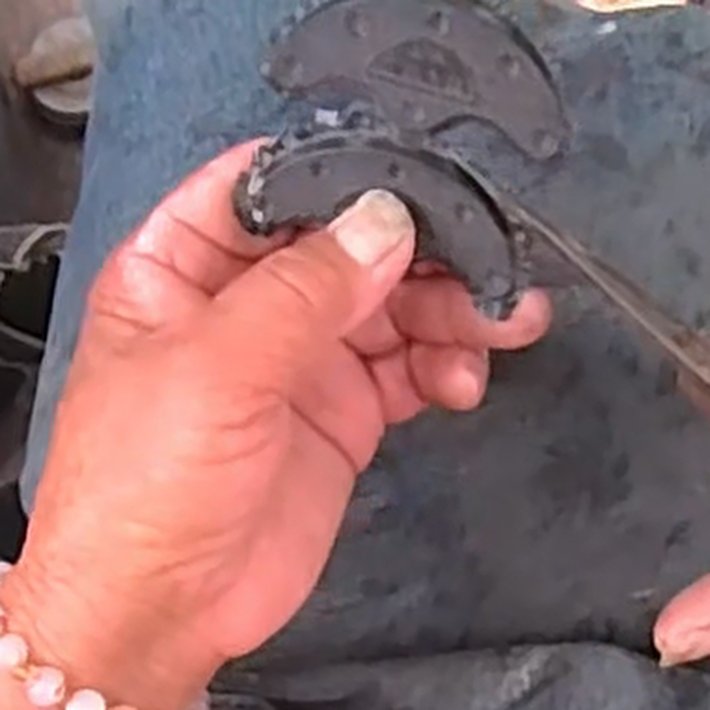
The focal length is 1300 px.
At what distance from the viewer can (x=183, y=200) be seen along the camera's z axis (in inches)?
11.08

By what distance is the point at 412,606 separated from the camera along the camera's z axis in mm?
348

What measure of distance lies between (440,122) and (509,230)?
27mm

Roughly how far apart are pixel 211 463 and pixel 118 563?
0.091 feet

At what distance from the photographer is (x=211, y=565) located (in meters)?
0.263

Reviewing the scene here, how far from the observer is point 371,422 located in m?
0.308

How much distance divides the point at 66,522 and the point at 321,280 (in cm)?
7.0

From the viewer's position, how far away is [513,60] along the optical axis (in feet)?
0.852

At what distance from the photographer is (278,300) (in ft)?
0.850

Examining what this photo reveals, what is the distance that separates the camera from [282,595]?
0.927 ft

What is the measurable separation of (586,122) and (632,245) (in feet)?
0.114

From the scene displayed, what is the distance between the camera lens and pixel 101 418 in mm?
257

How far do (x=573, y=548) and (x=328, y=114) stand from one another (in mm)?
143

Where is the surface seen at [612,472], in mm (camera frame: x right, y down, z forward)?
(68, 32, 349)

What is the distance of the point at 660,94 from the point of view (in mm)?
353

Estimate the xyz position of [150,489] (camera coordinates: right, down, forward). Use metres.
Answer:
(-0.040, 0.026, 0.250)

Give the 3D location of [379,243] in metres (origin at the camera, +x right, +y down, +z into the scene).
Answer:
(0.005, -0.023, 0.269)
